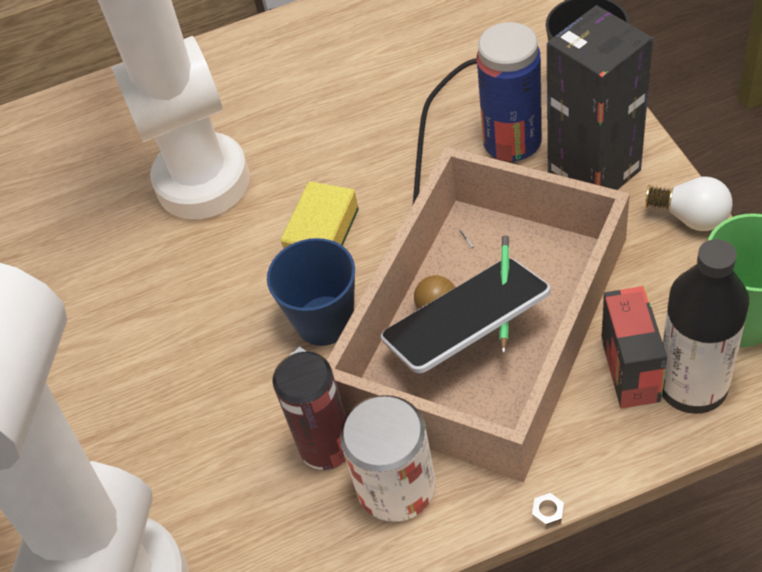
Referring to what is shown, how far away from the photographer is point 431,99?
1339 mm

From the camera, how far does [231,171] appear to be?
1.270m

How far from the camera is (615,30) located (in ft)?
3.606

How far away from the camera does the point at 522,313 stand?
1149mm

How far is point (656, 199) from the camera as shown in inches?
46.29

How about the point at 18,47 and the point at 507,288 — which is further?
the point at 18,47

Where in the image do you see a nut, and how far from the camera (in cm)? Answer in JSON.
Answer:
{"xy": [546, 502], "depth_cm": 102.1}

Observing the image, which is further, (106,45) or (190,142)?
(106,45)

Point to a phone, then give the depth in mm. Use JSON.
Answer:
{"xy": [463, 316], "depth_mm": 1086}

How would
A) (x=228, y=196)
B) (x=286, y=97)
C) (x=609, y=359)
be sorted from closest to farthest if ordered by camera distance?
(x=609, y=359)
(x=228, y=196)
(x=286, y=97)

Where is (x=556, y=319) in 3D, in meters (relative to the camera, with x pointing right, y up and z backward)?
(0.176, -0.034, -1.139)

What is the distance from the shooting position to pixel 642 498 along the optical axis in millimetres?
1035

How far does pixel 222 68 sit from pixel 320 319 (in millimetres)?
463

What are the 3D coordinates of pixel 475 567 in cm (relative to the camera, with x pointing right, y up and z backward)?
(8.5, -25.1, -101.1)

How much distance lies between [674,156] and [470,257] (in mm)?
260

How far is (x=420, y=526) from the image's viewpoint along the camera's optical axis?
1031 millimetres

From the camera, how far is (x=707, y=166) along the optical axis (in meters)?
2.251

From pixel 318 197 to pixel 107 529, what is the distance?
0.469 meters

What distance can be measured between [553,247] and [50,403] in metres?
0.604
